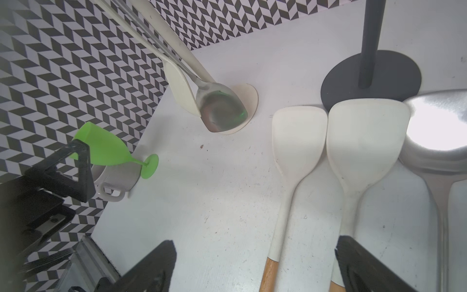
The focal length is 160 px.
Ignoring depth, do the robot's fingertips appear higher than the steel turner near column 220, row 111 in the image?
No
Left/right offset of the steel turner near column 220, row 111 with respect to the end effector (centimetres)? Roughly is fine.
Left: 5 cm
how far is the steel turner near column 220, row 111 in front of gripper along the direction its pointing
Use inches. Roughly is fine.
11 in
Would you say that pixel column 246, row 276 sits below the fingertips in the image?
Yes
